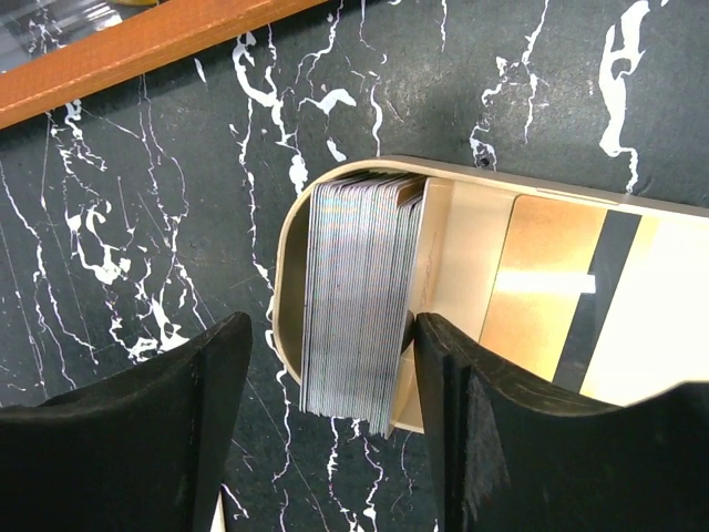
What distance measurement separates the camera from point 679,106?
0.157 metres

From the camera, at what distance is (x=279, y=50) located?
0.586 ft

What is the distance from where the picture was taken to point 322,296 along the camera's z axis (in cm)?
14.1

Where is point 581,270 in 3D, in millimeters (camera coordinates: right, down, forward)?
(92, 0, 177)

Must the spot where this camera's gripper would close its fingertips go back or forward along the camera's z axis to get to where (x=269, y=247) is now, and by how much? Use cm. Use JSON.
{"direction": "forward", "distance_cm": 5.9}

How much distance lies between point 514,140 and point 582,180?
0.102 ft

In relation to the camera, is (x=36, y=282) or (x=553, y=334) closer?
(x=553, y=334)

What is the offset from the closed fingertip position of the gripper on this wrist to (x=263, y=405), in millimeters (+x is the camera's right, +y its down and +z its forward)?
(-43, 57, 89)

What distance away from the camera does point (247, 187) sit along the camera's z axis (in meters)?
0.200

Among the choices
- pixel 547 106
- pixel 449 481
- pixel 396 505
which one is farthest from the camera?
pixel 396 505

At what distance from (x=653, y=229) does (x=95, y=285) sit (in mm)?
266

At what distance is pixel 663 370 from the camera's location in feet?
0.593

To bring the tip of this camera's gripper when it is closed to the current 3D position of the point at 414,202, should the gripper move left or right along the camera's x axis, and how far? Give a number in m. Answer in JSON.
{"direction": "right", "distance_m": 0.026}

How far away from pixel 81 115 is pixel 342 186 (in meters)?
0.153

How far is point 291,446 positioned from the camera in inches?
9.60

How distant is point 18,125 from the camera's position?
0.700 ft

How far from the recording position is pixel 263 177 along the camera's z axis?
197mm

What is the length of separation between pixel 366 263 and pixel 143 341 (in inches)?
6.54

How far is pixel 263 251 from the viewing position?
209 mm

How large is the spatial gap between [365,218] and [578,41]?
10.6 cm

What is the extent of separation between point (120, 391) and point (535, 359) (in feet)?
0.552

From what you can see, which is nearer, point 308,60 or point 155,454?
point 155,454

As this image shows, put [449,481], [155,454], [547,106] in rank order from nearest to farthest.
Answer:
1. [155,454]
2. [449,481]
3. [547,106]

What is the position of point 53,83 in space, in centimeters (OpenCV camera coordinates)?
(-12.2, -7.5, 17.4)

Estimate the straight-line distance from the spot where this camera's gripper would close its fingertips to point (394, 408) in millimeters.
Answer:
39

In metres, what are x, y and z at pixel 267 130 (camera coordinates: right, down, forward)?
(-0.038, -0.061, 0.190)

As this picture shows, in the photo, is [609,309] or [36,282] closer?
[609,309]
